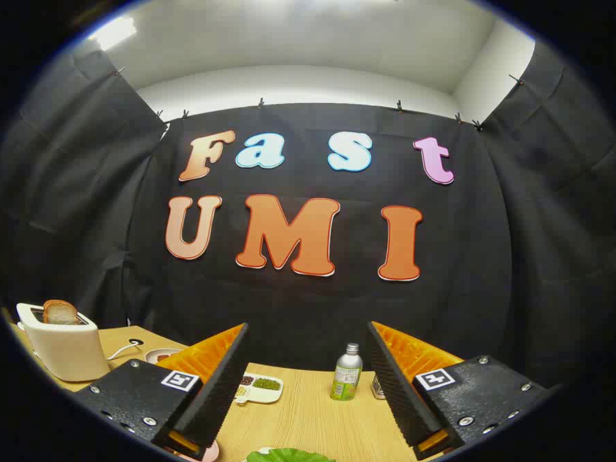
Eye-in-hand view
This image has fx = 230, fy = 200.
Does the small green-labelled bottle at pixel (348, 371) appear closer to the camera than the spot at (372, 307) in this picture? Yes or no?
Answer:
yes
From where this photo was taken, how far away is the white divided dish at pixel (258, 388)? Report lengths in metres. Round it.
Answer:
0.40 metres
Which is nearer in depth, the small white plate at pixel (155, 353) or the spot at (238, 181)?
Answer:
the small white plate at pixel (155, 353)
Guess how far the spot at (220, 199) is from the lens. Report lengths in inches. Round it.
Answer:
37 inches
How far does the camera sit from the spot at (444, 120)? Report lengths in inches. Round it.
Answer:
40 inches
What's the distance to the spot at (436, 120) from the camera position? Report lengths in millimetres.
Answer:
1008 millimetres
